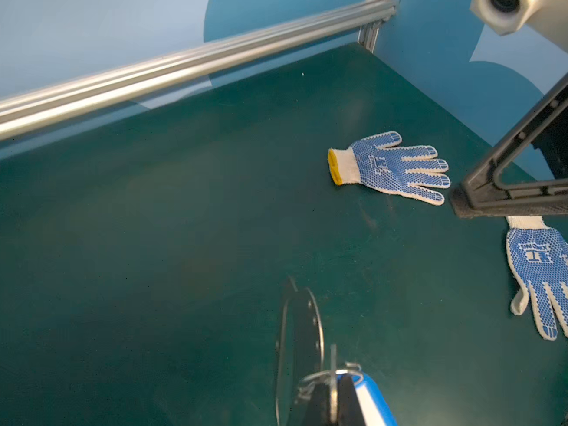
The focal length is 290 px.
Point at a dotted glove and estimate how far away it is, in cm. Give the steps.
Location: (393, 169)
Opposite edges: (328, 150), (443, 173)
Span in pixels = sqrt((443 - 328)^2 + (173 - 150)^2) = 117 px
Physical span: about 21.1 cm
Depth = focal length * physical span / span in pixels = 290 * 21.1 / 117 = 52.3 cm
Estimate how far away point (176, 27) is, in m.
0.46
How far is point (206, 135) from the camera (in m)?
0.49
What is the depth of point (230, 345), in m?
0.34
